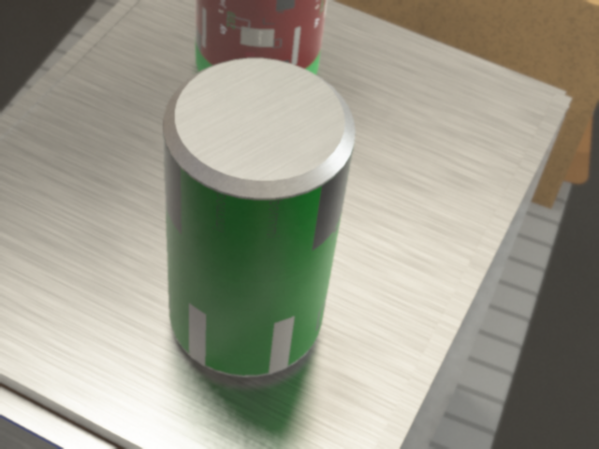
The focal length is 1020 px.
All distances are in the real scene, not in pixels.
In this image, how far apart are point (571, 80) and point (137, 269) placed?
0.471 m

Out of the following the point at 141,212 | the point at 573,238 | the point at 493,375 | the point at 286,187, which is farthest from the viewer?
the point at 573,238

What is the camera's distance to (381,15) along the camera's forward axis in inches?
32.76

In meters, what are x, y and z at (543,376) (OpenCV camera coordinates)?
(0.455, 0.284, 1.911)

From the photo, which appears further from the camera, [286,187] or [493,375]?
[493,375]

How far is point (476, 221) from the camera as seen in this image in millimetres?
487

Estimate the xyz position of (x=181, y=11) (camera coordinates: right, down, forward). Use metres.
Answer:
(-0.065, -0.117, 0.565)

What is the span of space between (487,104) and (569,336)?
1.521 metres

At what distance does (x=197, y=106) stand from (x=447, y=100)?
8.70 inches

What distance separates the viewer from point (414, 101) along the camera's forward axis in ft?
1.755

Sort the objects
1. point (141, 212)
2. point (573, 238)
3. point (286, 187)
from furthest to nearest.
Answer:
point (573, 238)
point (141, 212)
point (286, 187)

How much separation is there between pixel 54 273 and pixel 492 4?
0.460 m

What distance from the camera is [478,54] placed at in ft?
2.695

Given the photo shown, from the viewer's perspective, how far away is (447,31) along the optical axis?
81.7cm

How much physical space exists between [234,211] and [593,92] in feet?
1.767

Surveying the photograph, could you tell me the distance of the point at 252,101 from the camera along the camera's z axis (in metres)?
0.353

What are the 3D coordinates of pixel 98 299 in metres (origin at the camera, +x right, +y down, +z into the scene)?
(-0.087, 0.033, 0.442)

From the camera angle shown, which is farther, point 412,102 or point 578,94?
point 578,94

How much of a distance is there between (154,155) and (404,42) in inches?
6.27

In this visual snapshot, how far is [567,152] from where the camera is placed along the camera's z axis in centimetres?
85.7

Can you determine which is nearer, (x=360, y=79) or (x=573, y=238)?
(x=360, y=79)

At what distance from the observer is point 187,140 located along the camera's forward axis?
0.339 metres

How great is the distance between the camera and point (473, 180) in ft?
1.652
